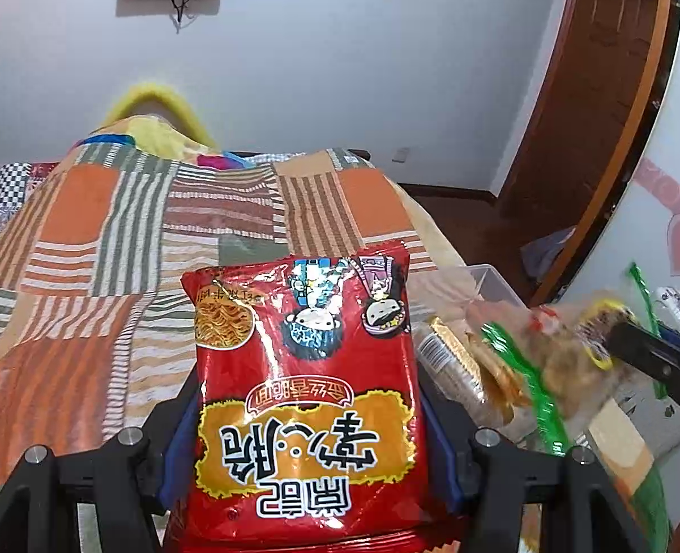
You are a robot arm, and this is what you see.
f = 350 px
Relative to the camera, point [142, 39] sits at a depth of 94.2 cm.
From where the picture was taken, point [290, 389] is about 8.9 cm away.
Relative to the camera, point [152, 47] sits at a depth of 98.2 cm.
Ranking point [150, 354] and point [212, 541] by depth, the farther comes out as point [150, 354].
